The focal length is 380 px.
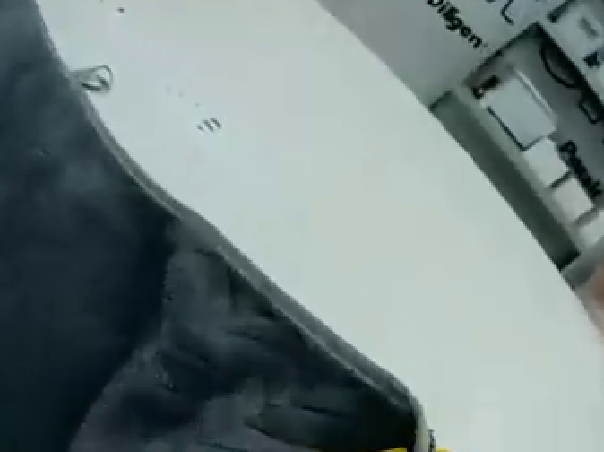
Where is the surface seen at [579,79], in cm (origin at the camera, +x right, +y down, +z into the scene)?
(159.7, -98.5, 173.7)

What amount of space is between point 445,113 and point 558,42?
0.89 metres

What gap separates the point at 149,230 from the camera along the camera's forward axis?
8.02 inches

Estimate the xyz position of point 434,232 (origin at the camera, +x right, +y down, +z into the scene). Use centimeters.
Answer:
(15.9, 0.6, 43.5)

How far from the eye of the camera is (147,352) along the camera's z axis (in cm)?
16.5

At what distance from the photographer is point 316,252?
29.3 cm

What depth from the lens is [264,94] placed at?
390 mm

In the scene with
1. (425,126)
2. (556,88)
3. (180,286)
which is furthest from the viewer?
(556,88)

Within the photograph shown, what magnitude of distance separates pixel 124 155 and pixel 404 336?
10.00 inches

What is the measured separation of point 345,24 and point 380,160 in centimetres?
223.7

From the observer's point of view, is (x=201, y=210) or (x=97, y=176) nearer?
(x=97, y=176)

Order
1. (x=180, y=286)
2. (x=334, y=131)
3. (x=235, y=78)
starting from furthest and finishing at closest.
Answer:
1. (x=334, y=131)
2. (x=235, y=78)
3. (x=180, y=286)

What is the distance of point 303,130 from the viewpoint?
393mm

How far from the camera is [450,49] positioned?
2.09 meters

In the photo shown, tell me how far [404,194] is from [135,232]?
32.9 cm

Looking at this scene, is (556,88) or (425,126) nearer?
(425,126)

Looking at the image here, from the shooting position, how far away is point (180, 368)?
166mm

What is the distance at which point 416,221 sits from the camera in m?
0.42

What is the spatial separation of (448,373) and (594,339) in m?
0.66

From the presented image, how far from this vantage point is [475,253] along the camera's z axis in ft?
1.55

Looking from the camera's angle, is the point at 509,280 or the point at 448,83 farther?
the point at 448,83

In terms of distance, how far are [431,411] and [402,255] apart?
158 mm

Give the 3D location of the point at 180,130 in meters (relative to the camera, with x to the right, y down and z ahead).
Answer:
(-0.100, -0.076, 0.284)
